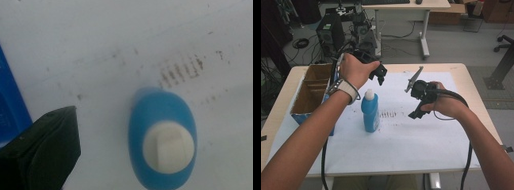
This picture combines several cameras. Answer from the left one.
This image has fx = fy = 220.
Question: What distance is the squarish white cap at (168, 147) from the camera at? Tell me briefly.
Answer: The depth is 139 millimetres.

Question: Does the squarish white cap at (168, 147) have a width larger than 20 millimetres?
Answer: yes

